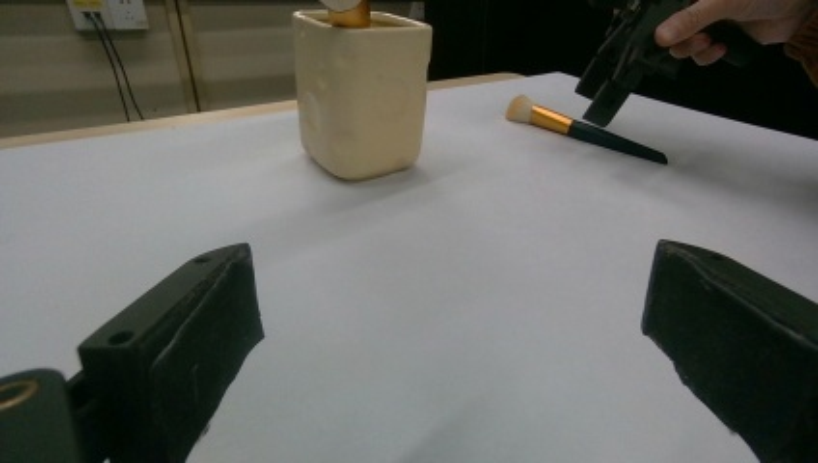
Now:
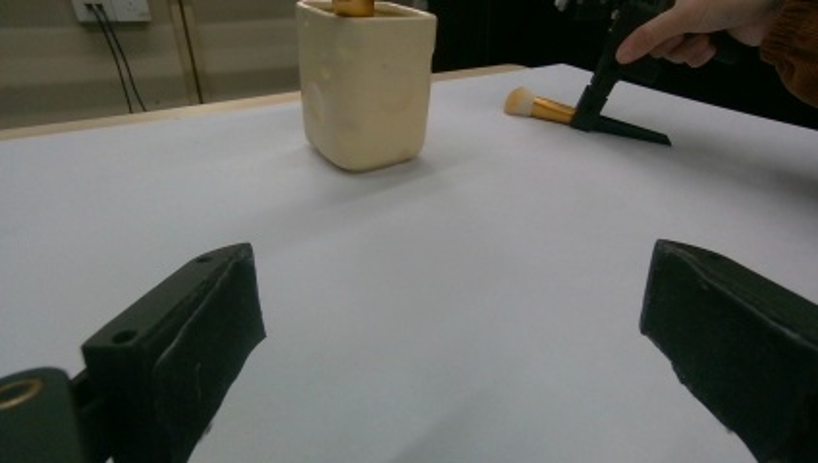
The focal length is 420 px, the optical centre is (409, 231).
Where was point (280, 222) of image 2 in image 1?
[276, 233]
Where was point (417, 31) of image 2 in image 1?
[413, 42]
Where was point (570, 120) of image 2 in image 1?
[567, 130]
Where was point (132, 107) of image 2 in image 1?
[129, 115]
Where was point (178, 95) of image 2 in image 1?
[176, 103]
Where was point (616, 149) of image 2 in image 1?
[613, 157]
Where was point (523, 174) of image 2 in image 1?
[520, 183]
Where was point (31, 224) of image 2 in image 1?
[24, 235]
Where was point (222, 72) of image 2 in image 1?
[220, 80]
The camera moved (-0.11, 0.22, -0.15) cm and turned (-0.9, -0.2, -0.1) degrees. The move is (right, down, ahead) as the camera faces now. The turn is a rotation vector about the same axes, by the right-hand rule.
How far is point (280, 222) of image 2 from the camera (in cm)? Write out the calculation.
Same point in image 1: (276, 233)
Lens distortion: small
With the camera's turn undone = (276, 233) rotated by (0.9, 0.2, 0.1) degrees = (278, 226)
Shift in y = 226 - 222 = 4 px, too small to triangulate
Depth by eye ≈ 26.2 cm
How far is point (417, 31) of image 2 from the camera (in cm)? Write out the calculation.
Same point in image 1: (413, 42)
Lens distortion: small
With the camera's turn undone = (413, 42) rotated by (0.9, 0.2, 0.1) degrees = (415, 34)
Shift in y = 34 - 31 = 3 px, too small to triangulate
Depth by eye ≈ 28.2 cm
